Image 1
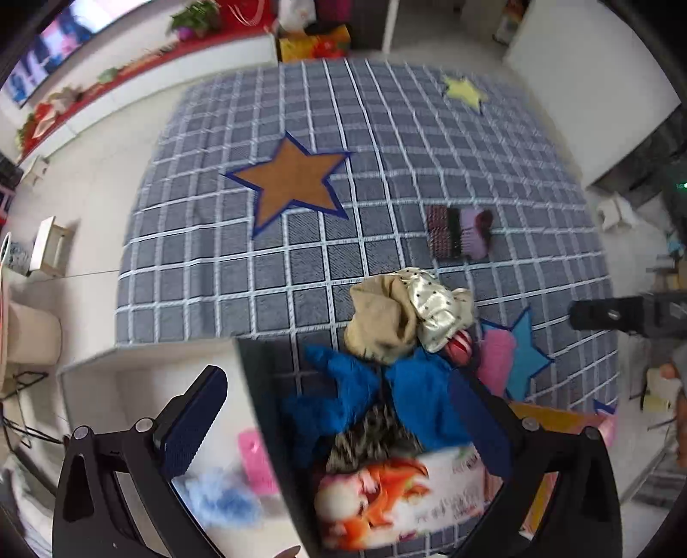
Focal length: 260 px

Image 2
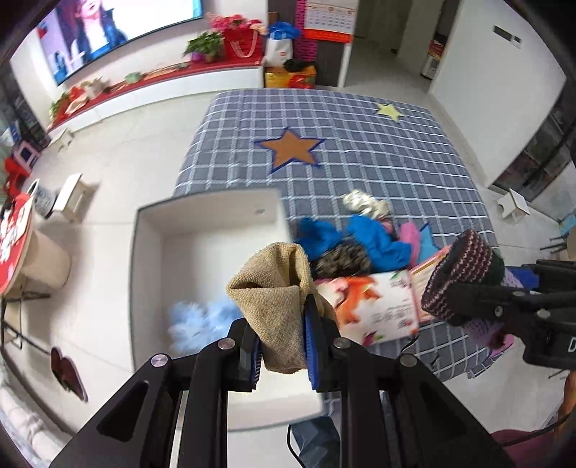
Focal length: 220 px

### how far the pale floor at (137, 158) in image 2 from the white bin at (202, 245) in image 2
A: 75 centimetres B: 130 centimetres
B

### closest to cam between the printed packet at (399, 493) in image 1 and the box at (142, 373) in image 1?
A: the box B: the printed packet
B

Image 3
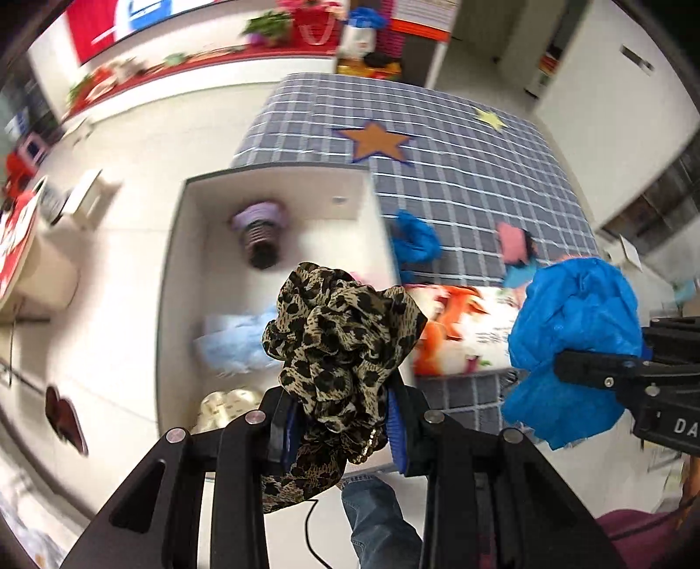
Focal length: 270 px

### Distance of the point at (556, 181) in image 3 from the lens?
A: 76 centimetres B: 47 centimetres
B

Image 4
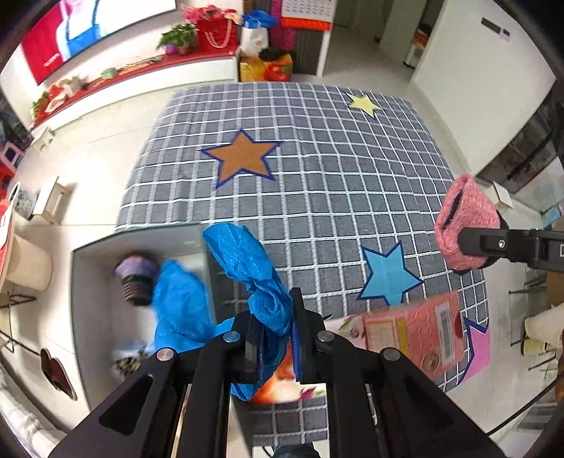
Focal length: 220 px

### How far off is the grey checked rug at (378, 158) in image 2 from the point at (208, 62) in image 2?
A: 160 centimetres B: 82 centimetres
A

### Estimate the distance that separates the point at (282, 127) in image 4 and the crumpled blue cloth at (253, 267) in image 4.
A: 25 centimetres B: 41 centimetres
B

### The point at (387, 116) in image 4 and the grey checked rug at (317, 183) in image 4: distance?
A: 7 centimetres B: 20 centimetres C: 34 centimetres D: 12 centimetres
C

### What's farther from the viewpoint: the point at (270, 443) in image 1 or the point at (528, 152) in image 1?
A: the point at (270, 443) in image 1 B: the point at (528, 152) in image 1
B

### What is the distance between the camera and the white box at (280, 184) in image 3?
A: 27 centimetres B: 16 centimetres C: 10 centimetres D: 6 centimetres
A

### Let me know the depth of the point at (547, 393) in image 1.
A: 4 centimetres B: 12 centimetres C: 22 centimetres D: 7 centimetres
C

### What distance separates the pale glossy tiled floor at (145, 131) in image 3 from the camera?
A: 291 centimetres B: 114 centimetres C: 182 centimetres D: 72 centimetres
B

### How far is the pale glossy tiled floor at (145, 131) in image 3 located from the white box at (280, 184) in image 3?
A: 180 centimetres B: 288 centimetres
A

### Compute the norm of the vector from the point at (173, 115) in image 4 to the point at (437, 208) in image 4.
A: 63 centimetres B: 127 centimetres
A

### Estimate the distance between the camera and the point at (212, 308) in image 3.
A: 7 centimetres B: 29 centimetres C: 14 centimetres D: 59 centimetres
B

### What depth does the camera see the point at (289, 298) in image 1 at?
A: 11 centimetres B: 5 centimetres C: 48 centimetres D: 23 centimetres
D

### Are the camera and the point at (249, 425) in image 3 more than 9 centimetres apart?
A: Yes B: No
B

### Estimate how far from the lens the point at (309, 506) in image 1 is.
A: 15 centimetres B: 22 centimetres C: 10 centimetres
A

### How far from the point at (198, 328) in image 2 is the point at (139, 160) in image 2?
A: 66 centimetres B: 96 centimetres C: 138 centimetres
C

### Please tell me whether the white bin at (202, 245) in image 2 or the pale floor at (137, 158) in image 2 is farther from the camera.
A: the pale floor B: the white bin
A

